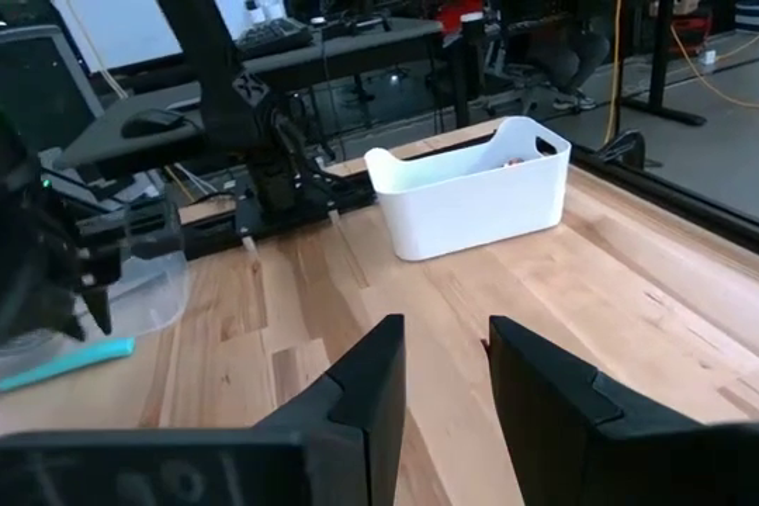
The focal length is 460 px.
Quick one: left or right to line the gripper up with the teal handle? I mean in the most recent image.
left

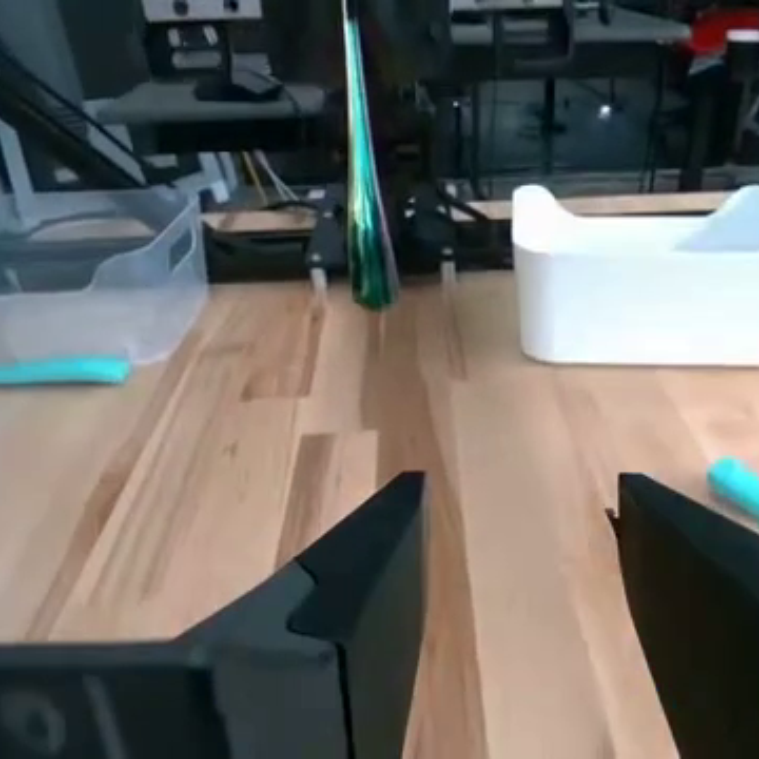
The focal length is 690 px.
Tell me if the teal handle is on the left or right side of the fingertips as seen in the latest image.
right

